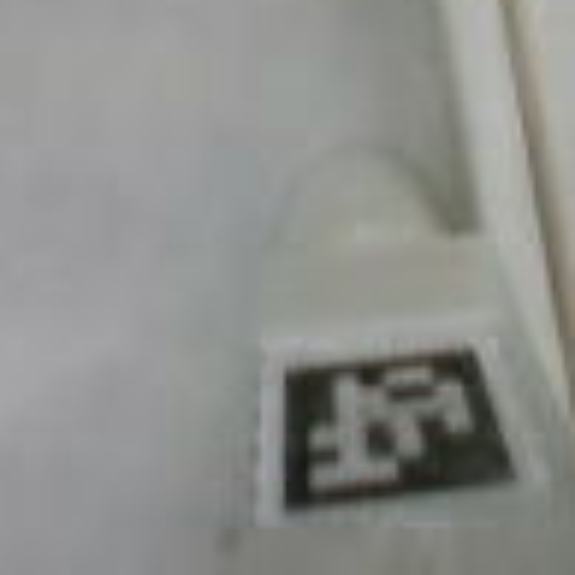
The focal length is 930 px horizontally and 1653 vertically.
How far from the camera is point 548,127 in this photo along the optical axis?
0.117m

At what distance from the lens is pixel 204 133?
0.144 metres

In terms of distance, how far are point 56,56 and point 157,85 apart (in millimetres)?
15

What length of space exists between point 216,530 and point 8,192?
4.4cm

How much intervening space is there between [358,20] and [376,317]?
4.5 cm

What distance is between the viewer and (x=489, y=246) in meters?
0.117

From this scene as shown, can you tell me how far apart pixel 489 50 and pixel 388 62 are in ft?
0.095

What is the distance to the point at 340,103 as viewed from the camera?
0.143m

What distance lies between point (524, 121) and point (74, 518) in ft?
0.265

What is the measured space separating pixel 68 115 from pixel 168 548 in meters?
0.042

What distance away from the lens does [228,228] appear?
14.6 centimetres

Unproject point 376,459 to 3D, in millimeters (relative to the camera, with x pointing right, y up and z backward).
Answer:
(7, -8, -79)

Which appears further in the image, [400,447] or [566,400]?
[566,400]

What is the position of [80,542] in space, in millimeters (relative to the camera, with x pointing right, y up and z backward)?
(-33, -23, -154)

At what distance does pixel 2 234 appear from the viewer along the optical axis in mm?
146

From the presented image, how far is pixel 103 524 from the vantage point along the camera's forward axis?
15.4 cm

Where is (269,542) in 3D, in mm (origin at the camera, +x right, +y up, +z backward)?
(-1, -11, -70)

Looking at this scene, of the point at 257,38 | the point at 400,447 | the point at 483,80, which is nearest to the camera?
the point at 400,447

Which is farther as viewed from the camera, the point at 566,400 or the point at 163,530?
the point at 163,530

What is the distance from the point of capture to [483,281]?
0.109 metres

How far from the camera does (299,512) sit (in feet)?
0.239

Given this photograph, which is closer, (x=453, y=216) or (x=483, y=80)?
(x=483, y=80)

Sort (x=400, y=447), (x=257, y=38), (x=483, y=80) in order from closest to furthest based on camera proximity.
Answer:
(x=400, y=447), (x=483, y=80), (x=257, y=38)
